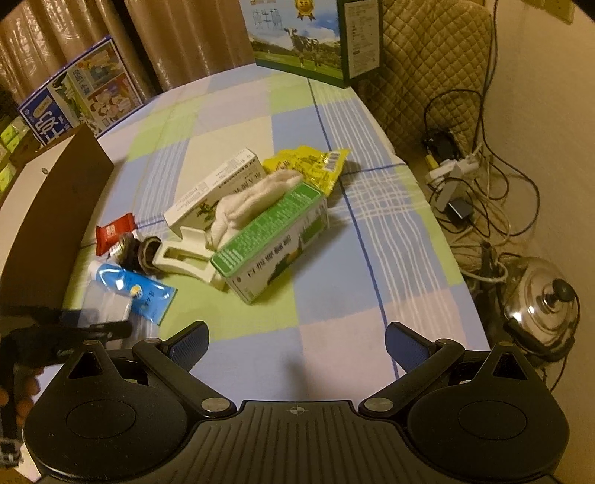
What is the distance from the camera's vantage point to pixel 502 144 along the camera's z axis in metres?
0.58

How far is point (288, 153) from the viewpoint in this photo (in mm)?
353

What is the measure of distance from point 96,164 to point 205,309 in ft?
1.19

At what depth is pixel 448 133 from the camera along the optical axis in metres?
0.69

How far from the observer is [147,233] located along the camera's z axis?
0.33 meters

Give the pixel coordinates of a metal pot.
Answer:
[543, 301]

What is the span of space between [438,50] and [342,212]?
1.960ft

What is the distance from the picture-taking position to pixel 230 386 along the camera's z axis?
0.23m

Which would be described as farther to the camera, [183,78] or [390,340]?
[183,78]

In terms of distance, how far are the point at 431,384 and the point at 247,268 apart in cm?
18.2

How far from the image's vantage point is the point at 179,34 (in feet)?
3.33

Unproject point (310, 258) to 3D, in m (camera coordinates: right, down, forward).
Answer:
(0.013, 0.001, 0.279)

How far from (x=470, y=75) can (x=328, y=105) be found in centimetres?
49.9

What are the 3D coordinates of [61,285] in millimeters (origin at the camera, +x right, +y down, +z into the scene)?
(-350, 43, 302)

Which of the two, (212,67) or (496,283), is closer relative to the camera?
(496,283)

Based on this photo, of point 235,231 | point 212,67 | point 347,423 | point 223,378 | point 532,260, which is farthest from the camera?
point 212,67

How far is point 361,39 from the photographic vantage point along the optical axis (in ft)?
1.20

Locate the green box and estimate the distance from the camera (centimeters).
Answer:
[271,238], 23.0 centimeters

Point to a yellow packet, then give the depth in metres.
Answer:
(309, 164), 0.321 metres

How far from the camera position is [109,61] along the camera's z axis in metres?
0.41
